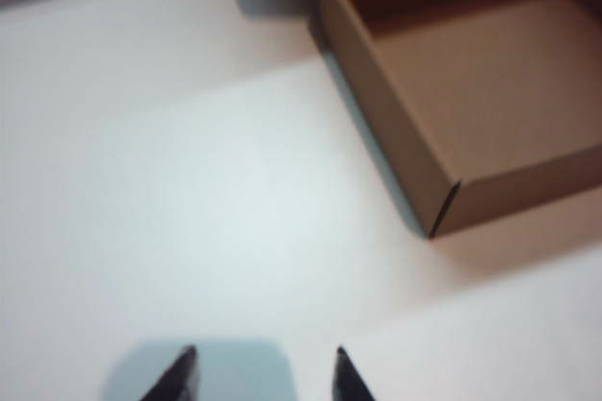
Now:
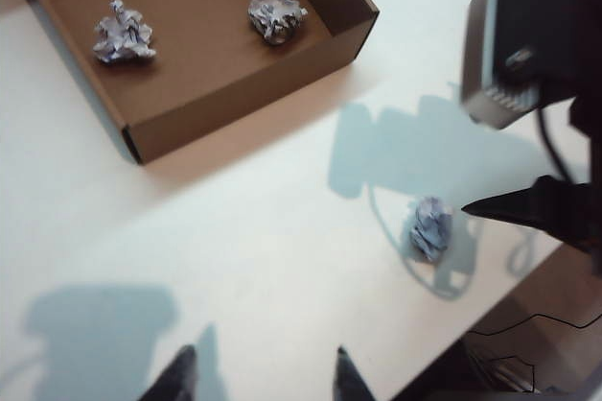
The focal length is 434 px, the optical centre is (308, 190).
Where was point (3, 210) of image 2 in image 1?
[268, 268]
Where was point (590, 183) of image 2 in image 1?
out of view
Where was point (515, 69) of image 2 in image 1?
out of view
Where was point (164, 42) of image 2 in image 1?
[462, 101]
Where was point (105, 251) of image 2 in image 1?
[379, 347]
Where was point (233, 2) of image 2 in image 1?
[546, 62]
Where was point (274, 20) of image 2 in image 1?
out of view
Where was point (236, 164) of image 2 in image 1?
[558, 259]
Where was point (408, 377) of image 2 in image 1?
out of view
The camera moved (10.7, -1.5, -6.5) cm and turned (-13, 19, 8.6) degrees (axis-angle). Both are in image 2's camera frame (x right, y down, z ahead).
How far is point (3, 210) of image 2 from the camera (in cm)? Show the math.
Match in image 1: (268, 268)
Lens distortion: small
Without the rotation = (268, 268) rotated by (13, -19, -8.6) degrees = (120, 187)
Parallax in x = 120 − 3 = 117 px
Pixels from centre = 120 − 308 = -188 px
Depth = (focal length × move right − pixels from centre × move ahead) / parallax = (434 × 10.7 − (-188) × (-6.5)) / 117 = (4643.8 − 1222) / 117 = 3421.8 / 117 = 29.2 cm
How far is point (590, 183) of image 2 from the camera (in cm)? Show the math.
Match in image 1: out of view, so can't triangulate
Depth ≈ 21.5 cm
